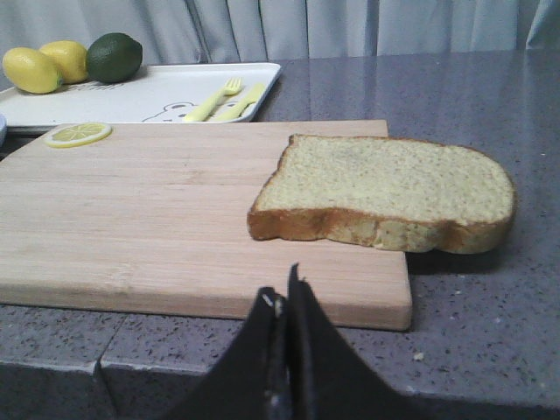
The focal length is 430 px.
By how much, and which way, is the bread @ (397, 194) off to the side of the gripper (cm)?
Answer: right by 6.4 cm
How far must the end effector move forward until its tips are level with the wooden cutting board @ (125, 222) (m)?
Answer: 0.149 m
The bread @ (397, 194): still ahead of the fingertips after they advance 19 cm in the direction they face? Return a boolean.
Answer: false
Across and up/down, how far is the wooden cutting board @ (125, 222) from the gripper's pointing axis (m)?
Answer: left by 0.099 m / down by 0.037 m
